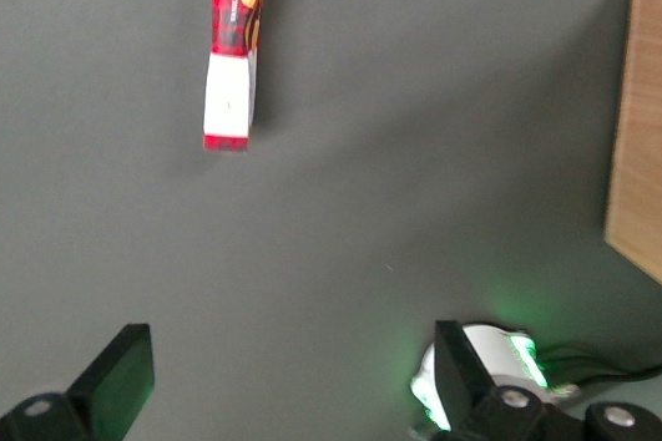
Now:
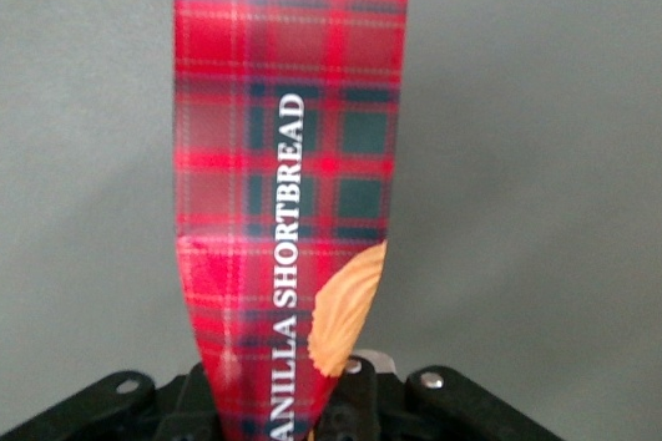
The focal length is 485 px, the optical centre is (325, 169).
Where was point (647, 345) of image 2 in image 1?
[485, 138]
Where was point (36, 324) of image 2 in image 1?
[101, 66]
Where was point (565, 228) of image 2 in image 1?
[432, 48]
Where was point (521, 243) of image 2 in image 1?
[402, 54]
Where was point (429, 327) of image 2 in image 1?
[339, 102]
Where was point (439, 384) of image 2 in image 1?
on the gripper
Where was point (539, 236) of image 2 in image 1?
[414, 50]
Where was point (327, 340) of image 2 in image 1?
moved
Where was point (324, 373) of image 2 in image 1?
moved
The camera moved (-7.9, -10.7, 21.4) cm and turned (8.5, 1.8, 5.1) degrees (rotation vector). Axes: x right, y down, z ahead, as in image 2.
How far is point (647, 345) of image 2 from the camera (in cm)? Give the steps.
Same point in image 1: (485, 138)
Lens distortion: small
Corrected for the turn = (485, 138) rotated by (-8.5, -1.8, -5.1) degrees = (468, 197)
Parallax in x = 468 - 647 = -179 px
Pixels from centre = 468 - 325 = 143 px
Depth = (focal length * move right - pixels from centre * move ahead) / parallax = (485 * (-7.9) - 143 * 21.4) / (-179) = (-3831.5 - 3060.2) / (-179) = -6891.7 / (-179) = 38.5 cm
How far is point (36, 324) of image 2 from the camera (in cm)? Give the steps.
Same point in image 1: (101, 66)
Lens distortion: small
Corrected for the turn = (101, 66) rotated by (-8.5, -1.8, -5.1) degrees = (81, 159)
Parallax in y = 159 - 324 = -165 px
Pixels from centre = 159 - 169 = -10 px
Depth = (focal length * move down - pixels from centre * move ahead) / parallax = (485 * (-10.7) - (-10) * 21.4) / (-165) = (-5189.5 - (-214)) / (-165) = -4975.5 / (-165) = 30.2 cm
